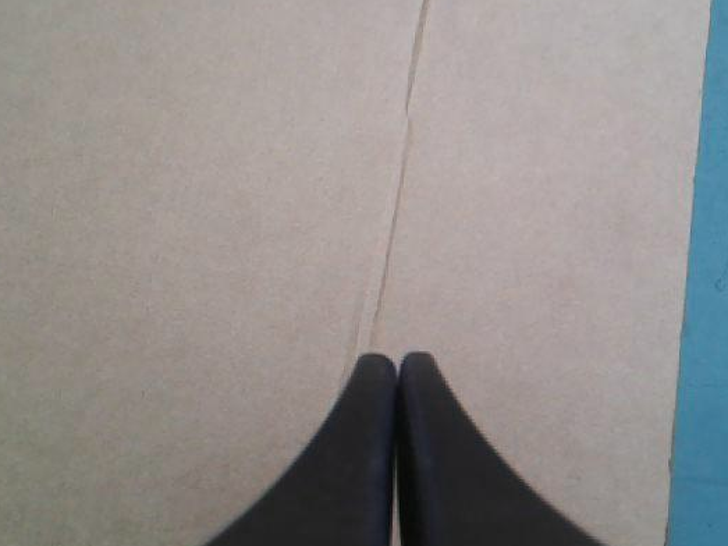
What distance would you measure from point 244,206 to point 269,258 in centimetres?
2.1

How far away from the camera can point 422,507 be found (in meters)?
0.076

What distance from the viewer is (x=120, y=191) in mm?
248

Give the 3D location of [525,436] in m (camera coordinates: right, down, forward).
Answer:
(0.050, 0.051, 0.218)

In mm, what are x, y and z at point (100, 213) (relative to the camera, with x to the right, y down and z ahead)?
(-93, -21, 247)

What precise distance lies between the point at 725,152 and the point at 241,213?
16.8 cm

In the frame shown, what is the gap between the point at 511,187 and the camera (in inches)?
9.28

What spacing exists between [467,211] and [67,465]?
0.155m

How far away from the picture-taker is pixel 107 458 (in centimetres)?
23.0

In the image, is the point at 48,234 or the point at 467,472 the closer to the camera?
the point at 467,472

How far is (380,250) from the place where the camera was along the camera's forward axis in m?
0.235

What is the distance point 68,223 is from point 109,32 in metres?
0.075

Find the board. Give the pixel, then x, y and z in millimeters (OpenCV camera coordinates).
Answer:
[149, 131], at (-78, -52, 251)

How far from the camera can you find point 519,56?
0.245 m

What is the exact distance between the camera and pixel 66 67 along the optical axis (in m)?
0.259

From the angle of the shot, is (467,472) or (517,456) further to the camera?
(517,456)

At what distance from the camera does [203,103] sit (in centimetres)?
25.1
